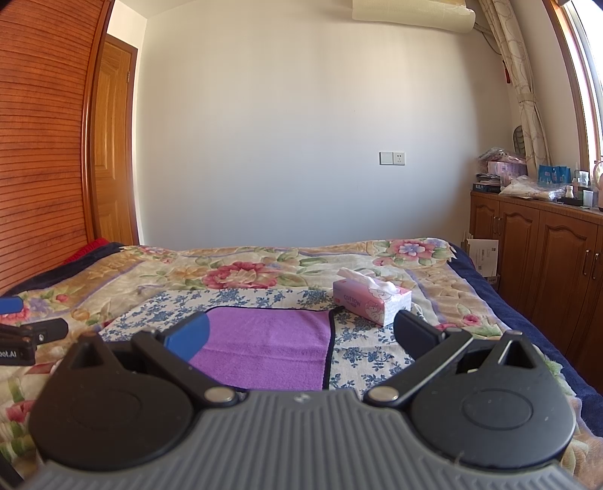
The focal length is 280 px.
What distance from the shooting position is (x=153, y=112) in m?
1.771

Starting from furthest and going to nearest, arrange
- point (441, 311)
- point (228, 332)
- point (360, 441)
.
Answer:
point (441, 311) > point (228, 332) > point (360, 441)

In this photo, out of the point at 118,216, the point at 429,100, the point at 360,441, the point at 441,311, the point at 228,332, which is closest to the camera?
the point at 360,441

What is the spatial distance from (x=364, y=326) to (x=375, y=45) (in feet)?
6.168

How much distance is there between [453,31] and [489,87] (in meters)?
0.508

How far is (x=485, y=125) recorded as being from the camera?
5.075 ft

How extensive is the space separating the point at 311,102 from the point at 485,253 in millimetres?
1463

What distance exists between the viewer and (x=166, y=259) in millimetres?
1061

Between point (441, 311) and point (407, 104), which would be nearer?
point (441, 311)

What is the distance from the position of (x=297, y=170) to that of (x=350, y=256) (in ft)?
3.204

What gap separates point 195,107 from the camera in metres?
1.740

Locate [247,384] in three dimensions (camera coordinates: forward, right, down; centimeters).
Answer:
(35.6, -8.0, 19.5)

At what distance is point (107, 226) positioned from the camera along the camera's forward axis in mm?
1615

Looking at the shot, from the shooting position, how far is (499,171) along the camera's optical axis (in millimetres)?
1362

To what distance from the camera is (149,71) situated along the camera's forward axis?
168.8 centimetres

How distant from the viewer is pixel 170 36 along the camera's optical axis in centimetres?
160.2

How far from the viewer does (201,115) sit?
1.753 m

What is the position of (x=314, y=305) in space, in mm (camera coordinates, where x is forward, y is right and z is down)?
(638, 25, 134)

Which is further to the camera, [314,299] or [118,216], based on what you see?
[118,216]

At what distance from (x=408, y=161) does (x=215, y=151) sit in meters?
1.323

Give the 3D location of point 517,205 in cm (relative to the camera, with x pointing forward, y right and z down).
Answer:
(112.5, 111.3, -21.5)

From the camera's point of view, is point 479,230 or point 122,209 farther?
point 122,209

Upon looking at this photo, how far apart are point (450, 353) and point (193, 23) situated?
99.65 inches
